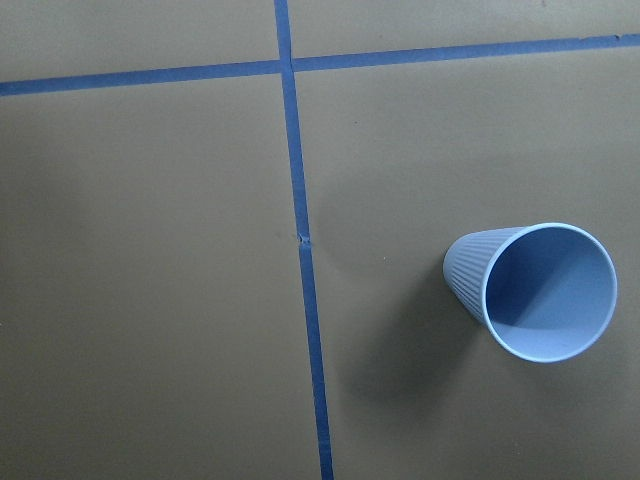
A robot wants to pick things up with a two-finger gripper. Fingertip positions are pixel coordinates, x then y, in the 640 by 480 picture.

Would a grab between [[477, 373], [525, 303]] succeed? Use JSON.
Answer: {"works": true}

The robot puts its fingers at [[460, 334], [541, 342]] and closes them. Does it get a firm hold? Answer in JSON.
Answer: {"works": false, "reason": "finger_hits_object"}

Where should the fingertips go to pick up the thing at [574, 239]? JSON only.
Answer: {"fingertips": [[459, 320], [559, 218]]}

